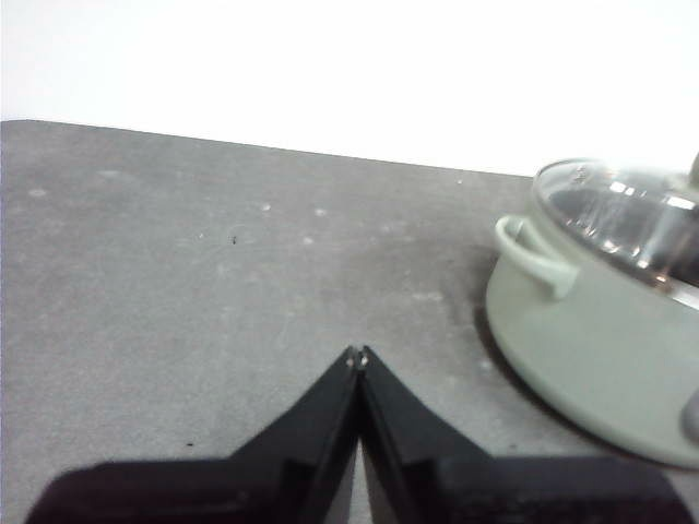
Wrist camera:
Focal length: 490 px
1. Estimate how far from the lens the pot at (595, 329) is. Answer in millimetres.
about 319 millimetres
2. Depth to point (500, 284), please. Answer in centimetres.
about 40.4 centimetres
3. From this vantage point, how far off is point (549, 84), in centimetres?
about 74.5 centimetres
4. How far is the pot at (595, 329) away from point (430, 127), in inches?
about 20.1 inches
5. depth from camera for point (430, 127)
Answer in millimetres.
about 763 millimetres
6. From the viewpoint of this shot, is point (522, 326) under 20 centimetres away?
nope
